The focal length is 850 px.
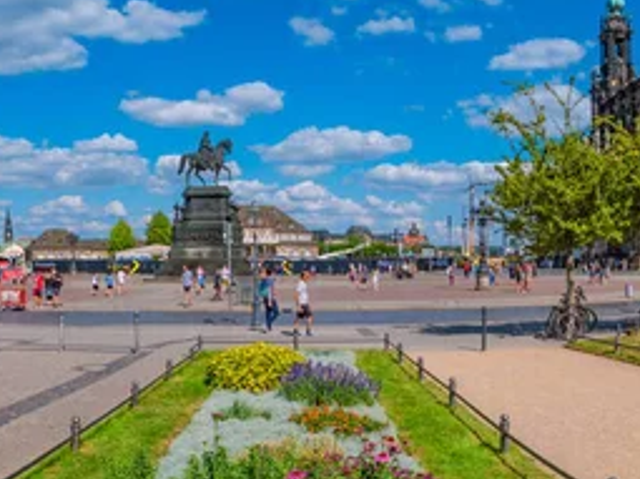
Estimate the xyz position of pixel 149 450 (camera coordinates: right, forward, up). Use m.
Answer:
(-2.01, 9.91, -2.47)

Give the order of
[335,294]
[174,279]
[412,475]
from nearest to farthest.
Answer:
[412,475]
[335,294]
[174,279]

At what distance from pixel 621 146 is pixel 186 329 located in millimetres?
13847

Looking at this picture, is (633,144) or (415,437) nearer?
(415,437)

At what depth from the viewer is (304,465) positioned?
27.4ft

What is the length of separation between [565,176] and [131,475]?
61.4ft

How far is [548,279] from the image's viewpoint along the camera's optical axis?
67695 mm

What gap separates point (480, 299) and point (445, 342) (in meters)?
18.8

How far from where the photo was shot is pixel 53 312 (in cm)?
3444

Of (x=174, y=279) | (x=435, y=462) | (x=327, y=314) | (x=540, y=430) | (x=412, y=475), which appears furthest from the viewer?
(x=174, y=279)

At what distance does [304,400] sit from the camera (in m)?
12.8

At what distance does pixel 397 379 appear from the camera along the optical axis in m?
15.6

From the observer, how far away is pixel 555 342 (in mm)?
23043

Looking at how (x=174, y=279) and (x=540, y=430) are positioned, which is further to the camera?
(x=174, y=279)

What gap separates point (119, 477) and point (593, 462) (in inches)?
217

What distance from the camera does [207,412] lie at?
12.2 meters

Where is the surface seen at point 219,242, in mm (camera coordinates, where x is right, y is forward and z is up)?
(-6381, 53607, -157)

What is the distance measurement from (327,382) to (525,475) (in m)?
4.45

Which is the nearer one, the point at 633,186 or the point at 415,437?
the point at 415,437

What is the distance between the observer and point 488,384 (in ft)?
51.3

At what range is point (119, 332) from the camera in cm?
2537

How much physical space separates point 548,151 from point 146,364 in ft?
42.7

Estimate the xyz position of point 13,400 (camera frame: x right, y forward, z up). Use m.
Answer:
(-4.99, 13.60, -2.62)
